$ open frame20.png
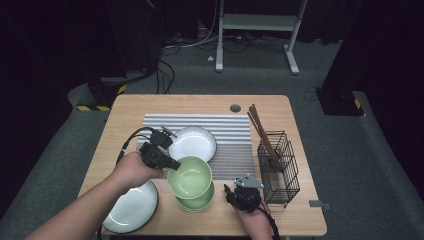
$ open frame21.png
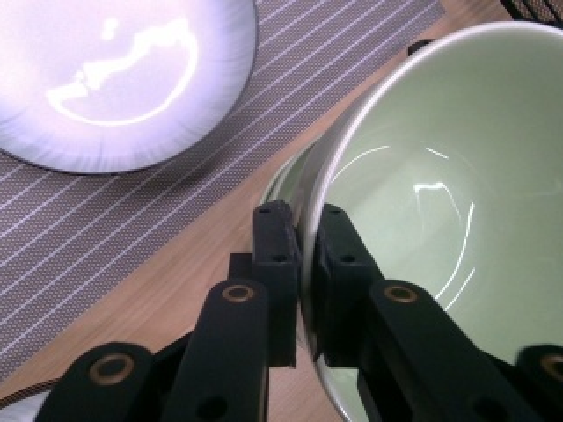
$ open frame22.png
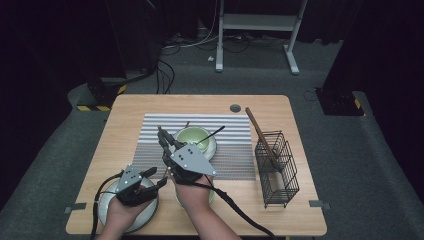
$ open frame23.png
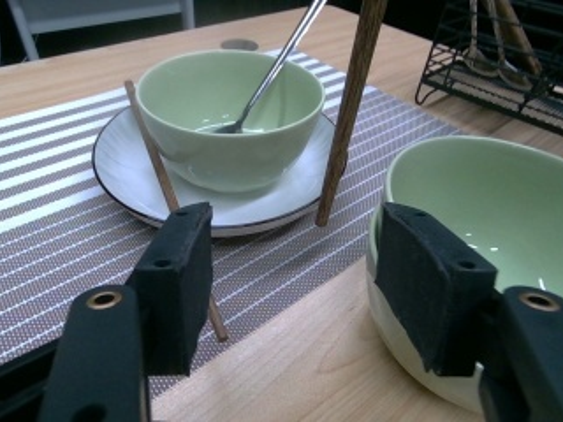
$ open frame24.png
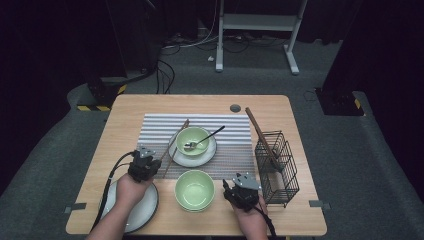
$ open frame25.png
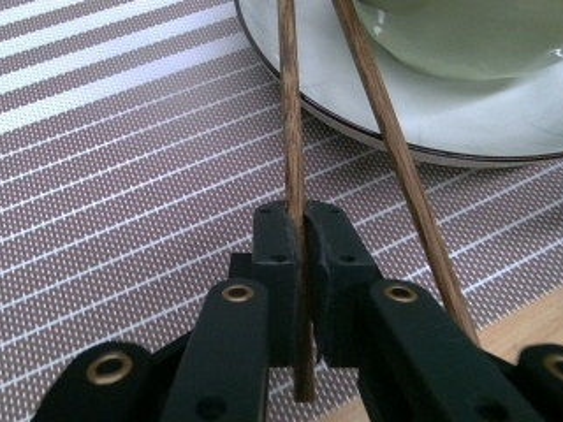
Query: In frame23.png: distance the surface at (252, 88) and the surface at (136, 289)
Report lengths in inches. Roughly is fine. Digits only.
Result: 10
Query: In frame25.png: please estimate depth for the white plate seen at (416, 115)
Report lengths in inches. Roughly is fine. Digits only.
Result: 6
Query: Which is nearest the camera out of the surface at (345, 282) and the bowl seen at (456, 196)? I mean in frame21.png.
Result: surface at (345, 282)
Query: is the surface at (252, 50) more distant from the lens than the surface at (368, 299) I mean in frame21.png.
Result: yes
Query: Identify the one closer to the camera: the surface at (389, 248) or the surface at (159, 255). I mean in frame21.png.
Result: surface at (389, 248)
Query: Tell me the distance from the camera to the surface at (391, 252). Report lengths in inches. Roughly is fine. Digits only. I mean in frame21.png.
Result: 8
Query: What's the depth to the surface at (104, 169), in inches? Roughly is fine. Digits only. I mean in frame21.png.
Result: 8
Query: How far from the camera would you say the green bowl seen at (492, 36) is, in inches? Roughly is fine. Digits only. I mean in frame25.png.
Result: 5
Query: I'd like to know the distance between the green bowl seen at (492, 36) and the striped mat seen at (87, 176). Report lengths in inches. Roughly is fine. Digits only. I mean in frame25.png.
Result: 6
